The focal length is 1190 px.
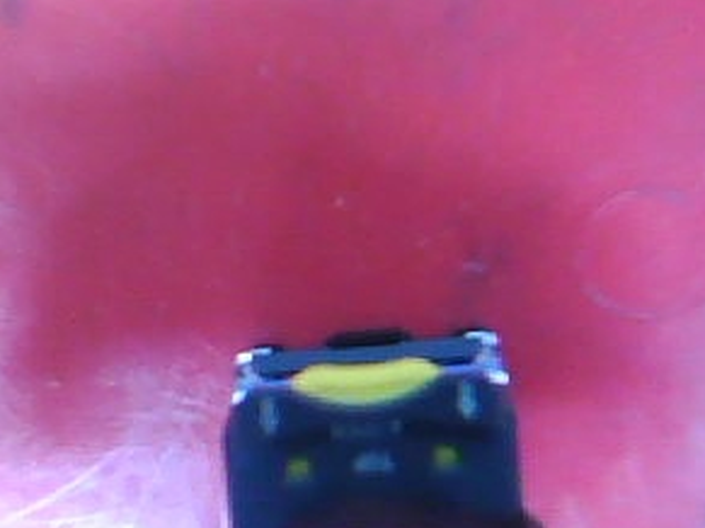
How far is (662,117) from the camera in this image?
0.513ft

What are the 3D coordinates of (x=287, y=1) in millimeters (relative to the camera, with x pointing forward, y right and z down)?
(152, -8, -34)

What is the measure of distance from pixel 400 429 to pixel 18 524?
67 millimetres

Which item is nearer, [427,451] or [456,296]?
[427,451]

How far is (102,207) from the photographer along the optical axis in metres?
0.156

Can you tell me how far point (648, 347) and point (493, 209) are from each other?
28mm

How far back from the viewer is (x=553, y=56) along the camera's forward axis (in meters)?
0.154

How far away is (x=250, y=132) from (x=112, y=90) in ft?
0.061

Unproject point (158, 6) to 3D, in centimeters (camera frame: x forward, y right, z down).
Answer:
(15.2, -2.5, -3.3)

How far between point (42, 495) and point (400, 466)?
6.7cm

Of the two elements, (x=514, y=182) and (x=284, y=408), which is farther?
(x=514, y=182)

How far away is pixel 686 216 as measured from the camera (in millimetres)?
158

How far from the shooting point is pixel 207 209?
0.156 metres

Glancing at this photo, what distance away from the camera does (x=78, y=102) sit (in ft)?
0.503

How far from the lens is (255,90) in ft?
0.504

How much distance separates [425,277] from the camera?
0.159 m

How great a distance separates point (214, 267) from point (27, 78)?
0.034 metres

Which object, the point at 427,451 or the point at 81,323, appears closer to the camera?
the point at 427,451

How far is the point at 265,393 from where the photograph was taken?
0.424ft

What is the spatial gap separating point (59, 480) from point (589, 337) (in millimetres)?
73

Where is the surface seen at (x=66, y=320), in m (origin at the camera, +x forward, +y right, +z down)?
(0.158, -0.037, 0.007)
